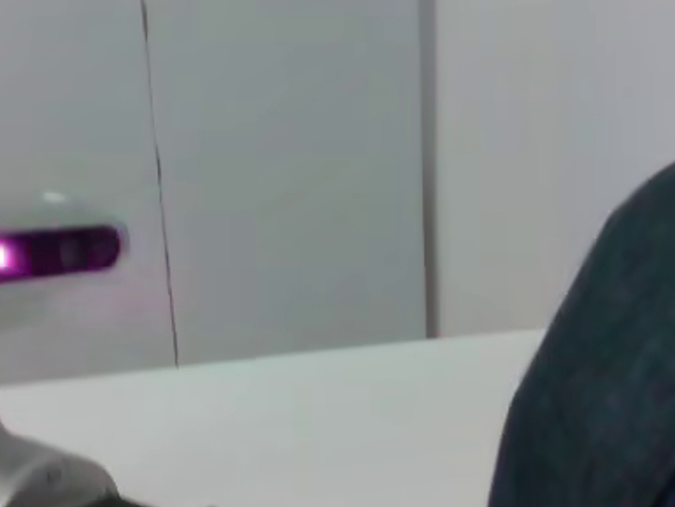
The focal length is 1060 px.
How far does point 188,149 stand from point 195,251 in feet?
0.460

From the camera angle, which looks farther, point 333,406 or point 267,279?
point 267,279

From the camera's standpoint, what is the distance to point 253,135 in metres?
1.365

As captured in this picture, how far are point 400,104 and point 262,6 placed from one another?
0.219m

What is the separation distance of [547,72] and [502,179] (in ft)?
0.575

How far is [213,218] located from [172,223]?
5.4 centimetres

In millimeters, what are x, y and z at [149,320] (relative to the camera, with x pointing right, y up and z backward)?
(-255, -91, -1430)

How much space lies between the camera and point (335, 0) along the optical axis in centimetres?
132.3

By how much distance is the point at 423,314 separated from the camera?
4.849 ft

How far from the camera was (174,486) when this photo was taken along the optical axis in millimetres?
583

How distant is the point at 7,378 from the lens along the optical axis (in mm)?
1418

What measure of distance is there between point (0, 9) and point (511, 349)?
0.808 meters

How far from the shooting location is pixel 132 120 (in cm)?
133.1

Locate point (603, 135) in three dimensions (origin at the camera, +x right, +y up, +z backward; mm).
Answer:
(233, 103, -951)

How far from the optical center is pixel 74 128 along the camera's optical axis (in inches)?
52.04

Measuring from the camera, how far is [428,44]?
1349 mm

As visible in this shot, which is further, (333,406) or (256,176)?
(256,176)

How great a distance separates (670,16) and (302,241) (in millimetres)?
686

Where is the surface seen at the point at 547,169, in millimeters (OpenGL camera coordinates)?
(207, 84, -1068)

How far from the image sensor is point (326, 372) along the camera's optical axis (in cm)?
73.4
